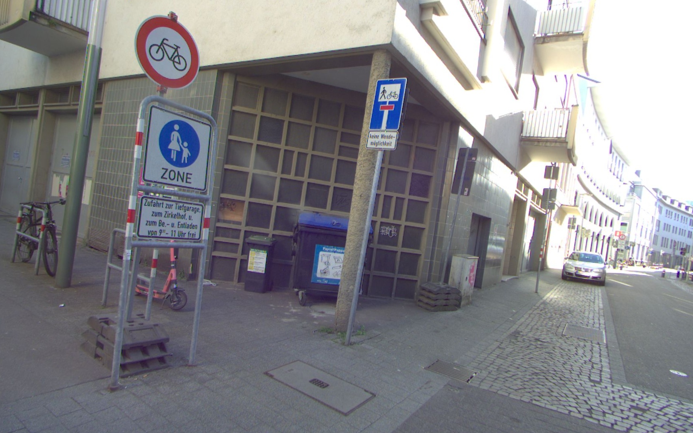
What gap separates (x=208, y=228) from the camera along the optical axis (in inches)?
140

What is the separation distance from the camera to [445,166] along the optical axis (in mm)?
7928

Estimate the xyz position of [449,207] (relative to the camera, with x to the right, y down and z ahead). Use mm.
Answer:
(2042, -168, 7889)

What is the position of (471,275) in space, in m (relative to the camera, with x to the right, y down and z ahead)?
(2.61, 1.20, 8.28)

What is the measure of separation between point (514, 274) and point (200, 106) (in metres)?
13.3

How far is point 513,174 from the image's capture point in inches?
495

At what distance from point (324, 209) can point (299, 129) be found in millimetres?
1491

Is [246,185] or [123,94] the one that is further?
[123,94]

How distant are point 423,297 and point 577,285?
12209 mm

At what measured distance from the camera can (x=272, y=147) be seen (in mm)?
7175

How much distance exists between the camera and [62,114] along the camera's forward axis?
1095cm

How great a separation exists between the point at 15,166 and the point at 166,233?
13.3 meters

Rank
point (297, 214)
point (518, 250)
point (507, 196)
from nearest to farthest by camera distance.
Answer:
point (297, 214) → point (507, 196) → point (518, 250)

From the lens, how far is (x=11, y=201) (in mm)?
12739

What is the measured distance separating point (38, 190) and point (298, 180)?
28.1 feet

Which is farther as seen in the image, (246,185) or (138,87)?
(138,87)

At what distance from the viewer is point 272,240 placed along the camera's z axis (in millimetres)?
6842

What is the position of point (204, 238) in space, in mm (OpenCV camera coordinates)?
(-1261, 187, 3525)

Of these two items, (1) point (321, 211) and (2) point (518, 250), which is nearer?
(1) point (321, 211)

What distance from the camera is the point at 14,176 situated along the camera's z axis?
41.8ft

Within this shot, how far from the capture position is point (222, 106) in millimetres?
6984

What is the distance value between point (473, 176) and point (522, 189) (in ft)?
26.5

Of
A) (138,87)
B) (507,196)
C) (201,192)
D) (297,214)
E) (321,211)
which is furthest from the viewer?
(507,196)
